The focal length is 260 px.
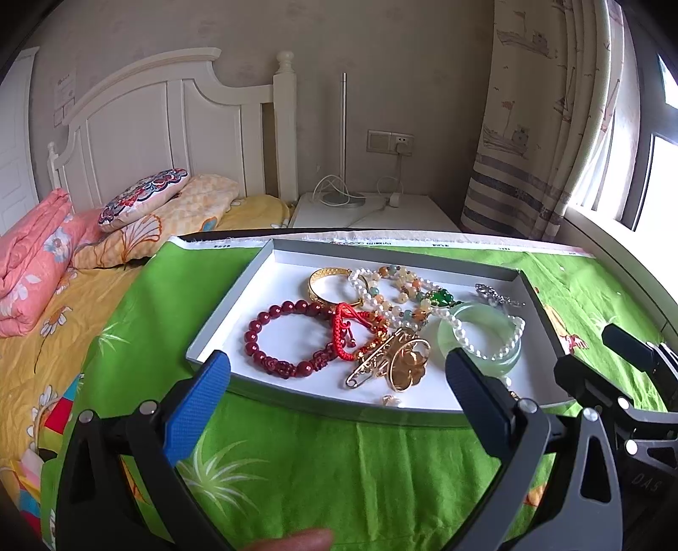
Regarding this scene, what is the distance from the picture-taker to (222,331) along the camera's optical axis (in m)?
0.195

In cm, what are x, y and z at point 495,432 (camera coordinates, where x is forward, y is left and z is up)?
(6.1, -5.0, -4.8)

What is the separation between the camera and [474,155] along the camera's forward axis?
0.881 meters

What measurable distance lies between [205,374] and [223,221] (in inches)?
30.81

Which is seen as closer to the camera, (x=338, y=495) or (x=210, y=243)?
(x=338, y=495)

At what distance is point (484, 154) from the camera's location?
65.5cm

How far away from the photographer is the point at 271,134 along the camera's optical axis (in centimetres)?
82.7

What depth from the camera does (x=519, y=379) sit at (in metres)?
0.170

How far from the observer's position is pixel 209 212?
0.715m

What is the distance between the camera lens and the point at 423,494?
10.9cm

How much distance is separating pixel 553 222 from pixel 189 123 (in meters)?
1.220

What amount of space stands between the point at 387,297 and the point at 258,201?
746 millimetres

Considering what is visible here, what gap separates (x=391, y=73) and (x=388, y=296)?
0.896m

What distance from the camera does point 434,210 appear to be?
2.826 feet

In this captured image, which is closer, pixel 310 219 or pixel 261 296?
pixel 261 296

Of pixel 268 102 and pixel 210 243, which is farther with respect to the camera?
pixel 268 102

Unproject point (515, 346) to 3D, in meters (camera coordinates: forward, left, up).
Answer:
(0.175, -0.147, -0.056)

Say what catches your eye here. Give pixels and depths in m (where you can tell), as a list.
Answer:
- pale green jade bangle [504, 360]
- white nightstand [373, 212]: 0.813 m
- red cord bracelet [341, 335]
- gold bangle [313, 295]
- shallow grey tray [237, 288]: 0.224 m
- gold brooch [407, 365]: 0.180 m
